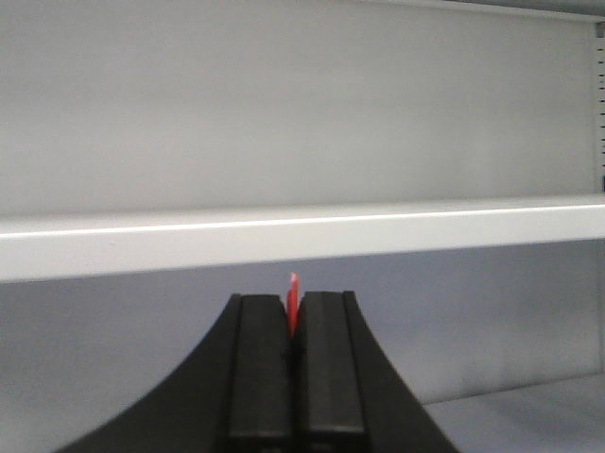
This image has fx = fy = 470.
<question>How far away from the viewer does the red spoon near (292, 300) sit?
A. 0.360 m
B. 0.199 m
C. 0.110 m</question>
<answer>C</answer>
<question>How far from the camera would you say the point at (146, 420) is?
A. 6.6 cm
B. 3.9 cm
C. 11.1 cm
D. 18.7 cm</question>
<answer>A</answer>
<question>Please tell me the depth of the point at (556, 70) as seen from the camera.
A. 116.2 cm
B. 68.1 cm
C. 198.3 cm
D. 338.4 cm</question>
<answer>B</answer>
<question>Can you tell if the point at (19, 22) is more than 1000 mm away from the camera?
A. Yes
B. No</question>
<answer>B</answer>
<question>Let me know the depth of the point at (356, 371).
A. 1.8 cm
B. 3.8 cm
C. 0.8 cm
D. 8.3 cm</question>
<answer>D</answer>
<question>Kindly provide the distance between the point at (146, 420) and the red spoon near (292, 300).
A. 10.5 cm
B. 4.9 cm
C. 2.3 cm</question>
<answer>B</answer>
